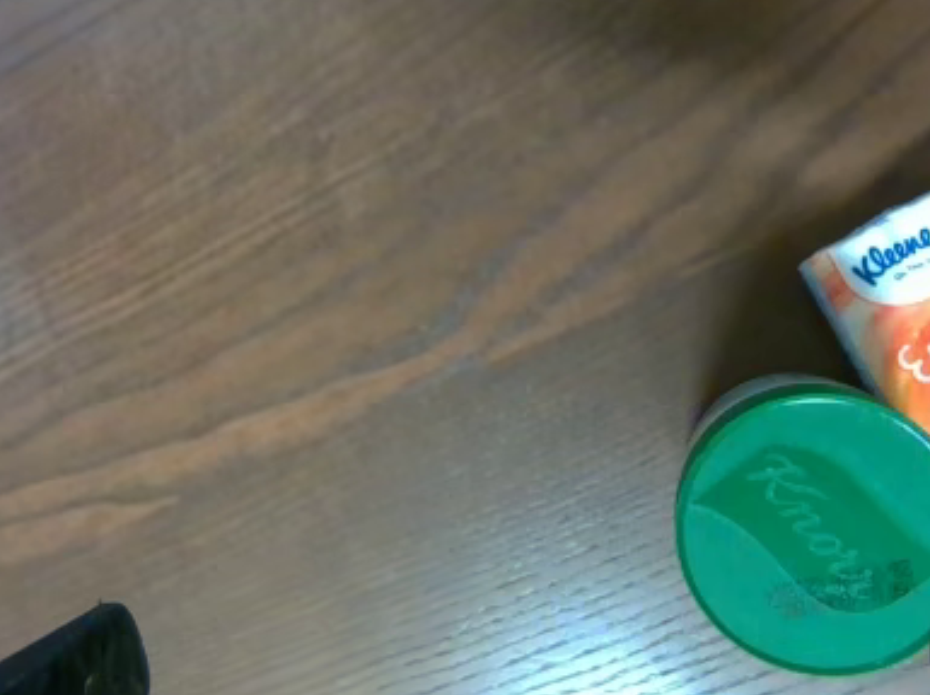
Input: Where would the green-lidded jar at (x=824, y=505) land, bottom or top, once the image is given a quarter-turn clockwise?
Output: bottom
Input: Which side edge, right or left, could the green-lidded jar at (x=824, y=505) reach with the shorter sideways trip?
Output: right
